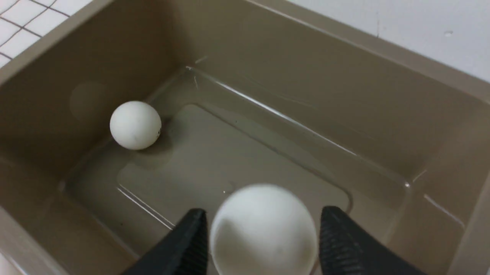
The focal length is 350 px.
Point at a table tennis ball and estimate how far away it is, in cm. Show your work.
Location: (135, 118)
Edge pixels: (110, 125), (161, 125)
Span in pixels = 161 − 110 = 51 px
Real span ≈ 4.2 cm
Depth = focal length × real span / span in pixels = 350 × 4.2 / 51 = 28.8 cm
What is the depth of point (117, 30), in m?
0.29
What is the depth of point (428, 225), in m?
0.21
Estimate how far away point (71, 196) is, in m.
0.29
